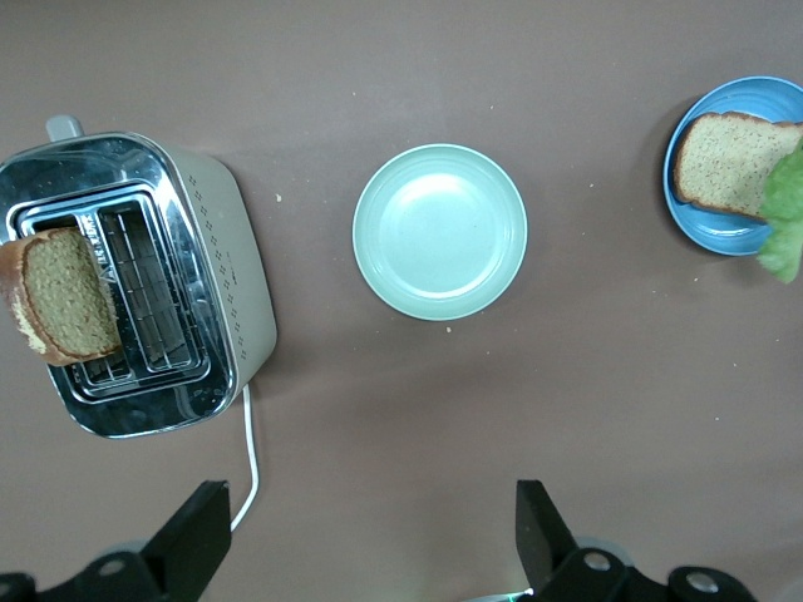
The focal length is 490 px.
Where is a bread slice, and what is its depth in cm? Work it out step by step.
Location: (57, 297)
Opposite edges: (36, 235), (78, 362)
Apparent size = √((78 - 36)² + (362 - 235)²) = 134 px
Real size ≈ 10.1 cm
Depth = focal length × real size / apparent size = 490 × 10.1 / 134 = 36.9 cm
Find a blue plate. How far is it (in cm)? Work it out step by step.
Location: (439, 235)
Opposite edges: (439, 144), (439, 319)
Apparent size = 319 - 144 = 175 px
Real size ≈ 19.8 cm
Depth = focal length × real size / apparent size = 490 × 19.8 / 175 = 55.4 cm
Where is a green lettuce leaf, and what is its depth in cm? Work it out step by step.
Location: (782, 207)
Opposite edges: (780, 159), (780, 280)
Apparent size = 280 - 159 = 121 px
Real size ≈ 12.9 cm
Depth = focal length × real size / apparent size = 490 × 12.9 / 121 = 52.2 cm
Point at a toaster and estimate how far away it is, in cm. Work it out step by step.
Location: (157, 207)
Opposite edges: (89, 136), (196, 421)
Apparent size = √((196 - 89)² + (421 - 136)²) = 304 px
Real size ≈ 24.3 cm
Depth = focal length × real size / apparent size = 490 × 24.3 / 304 = 39.2 cm
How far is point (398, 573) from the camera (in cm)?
66.0
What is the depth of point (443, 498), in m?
0.642
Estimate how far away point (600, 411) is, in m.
0.627
